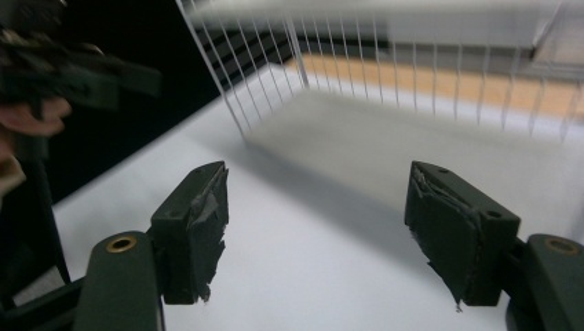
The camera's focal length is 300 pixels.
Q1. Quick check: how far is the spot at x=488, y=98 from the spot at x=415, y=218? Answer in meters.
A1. 0.388 m.

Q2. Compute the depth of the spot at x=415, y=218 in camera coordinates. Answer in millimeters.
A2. 91 mm.

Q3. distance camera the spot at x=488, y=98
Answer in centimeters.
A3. 39.2 cm.

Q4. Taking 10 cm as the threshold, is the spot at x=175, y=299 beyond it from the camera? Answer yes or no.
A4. No.

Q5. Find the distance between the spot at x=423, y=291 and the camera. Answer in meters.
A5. 0.246 m.

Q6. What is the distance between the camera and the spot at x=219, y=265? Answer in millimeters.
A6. 325 mm.

